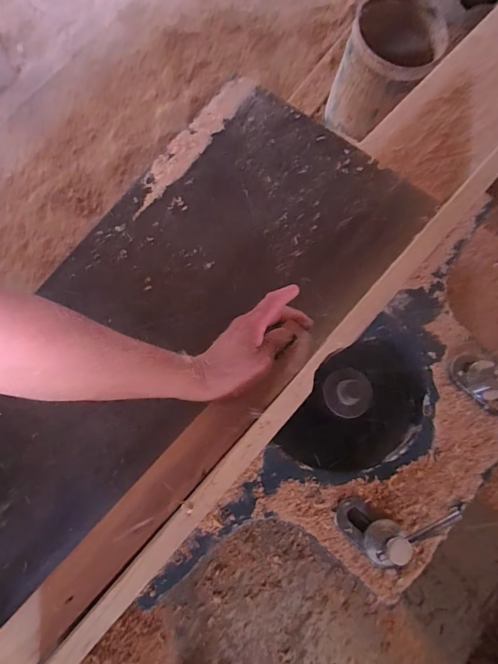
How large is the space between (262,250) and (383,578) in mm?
408

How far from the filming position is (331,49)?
169.0 centimetres

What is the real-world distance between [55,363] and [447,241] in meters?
0.402

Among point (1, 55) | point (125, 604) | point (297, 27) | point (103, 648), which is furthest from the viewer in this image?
point (297, 27)

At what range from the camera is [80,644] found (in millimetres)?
268

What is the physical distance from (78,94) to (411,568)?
196.0 cm

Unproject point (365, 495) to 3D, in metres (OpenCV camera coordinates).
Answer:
(0.105, 0.151, 0.328)

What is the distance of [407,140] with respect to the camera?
614 mm

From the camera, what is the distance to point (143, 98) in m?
1.639

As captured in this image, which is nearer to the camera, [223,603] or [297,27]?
[223,603]

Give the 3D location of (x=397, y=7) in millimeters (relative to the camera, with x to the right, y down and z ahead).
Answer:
(467, -1012, 1374)

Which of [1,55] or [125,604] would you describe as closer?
[125,604]

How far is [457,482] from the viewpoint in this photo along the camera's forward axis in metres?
0.341

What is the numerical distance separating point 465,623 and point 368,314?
1.214 feet

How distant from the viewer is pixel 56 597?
0.339 meters

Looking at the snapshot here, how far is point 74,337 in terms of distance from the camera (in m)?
0.312

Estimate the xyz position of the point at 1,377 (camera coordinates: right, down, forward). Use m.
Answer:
(-0.199, 0.039, 0.287)

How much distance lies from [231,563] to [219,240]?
413 mm

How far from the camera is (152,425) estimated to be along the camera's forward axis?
0.451 metres

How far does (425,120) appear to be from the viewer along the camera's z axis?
627 mm

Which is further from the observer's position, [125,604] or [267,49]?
[267,49]

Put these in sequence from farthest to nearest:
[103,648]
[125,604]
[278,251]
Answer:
1. [278,251]
2. [103,648]
3. [125,604]

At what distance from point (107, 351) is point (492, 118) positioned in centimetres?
68.4
